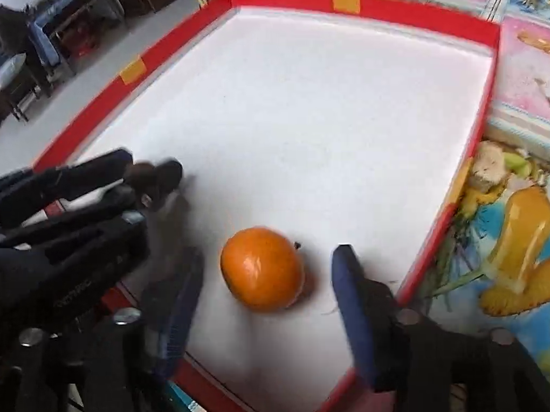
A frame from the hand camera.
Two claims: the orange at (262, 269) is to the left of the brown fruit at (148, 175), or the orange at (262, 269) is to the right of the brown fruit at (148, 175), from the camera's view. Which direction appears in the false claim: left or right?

left

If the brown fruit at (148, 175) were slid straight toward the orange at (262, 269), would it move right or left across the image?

right

